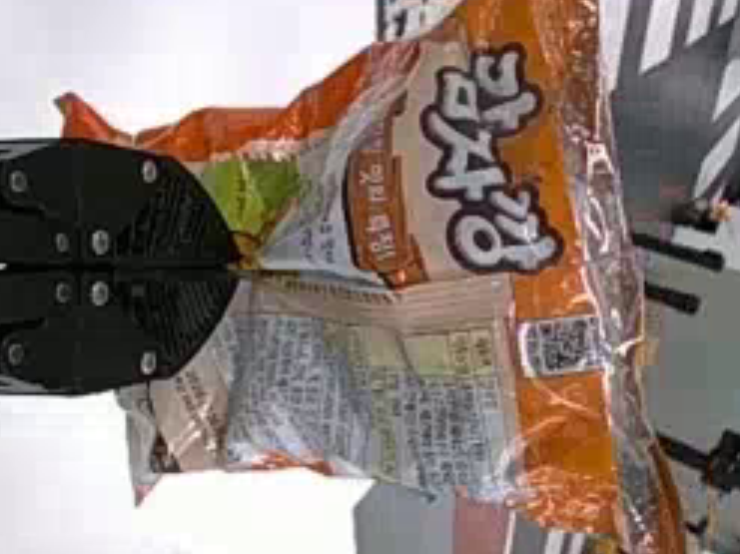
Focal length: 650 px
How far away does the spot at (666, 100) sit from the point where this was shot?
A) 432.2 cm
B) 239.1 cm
A) 432.2 cm
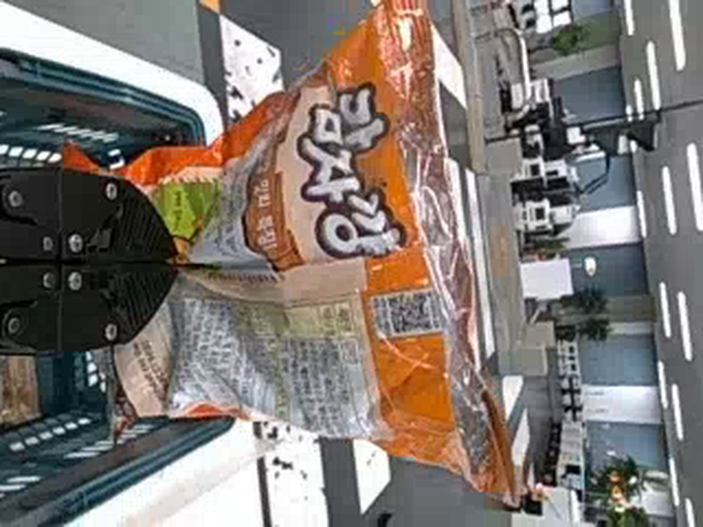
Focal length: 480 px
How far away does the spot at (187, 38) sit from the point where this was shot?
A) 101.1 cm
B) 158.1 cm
B) 158.1 cm
